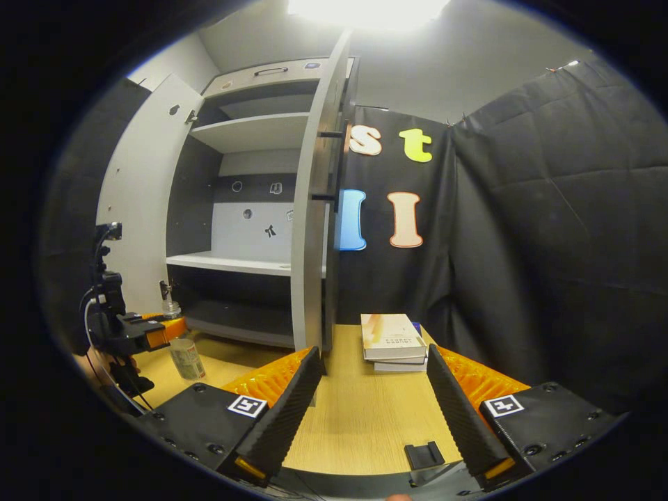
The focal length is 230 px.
### Report the depth value at the surface at (541, 319).
(A) 9.4 inches
(B) 18.8 inches
(C) 4.7 inches
(D) 37.7 inches
(B) 18.8 inches

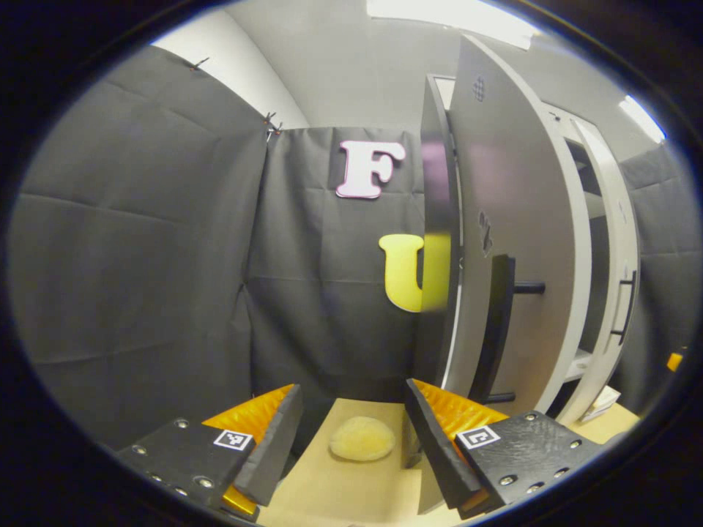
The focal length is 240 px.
### Report the depth value at the round tan coaster at (362, 439).
(A) 30.9 inches
(B) 6.8 inches
(C) 11.2 inches
(D) 18.6 inches
(D) 18.6 inches

